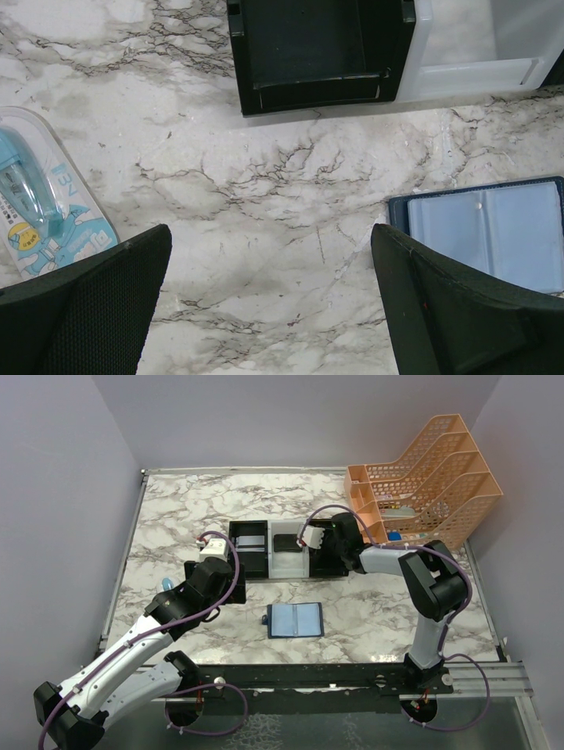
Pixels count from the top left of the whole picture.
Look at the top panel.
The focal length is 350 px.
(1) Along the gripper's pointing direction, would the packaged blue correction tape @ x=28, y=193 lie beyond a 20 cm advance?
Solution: no
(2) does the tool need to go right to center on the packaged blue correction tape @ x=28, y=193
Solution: no
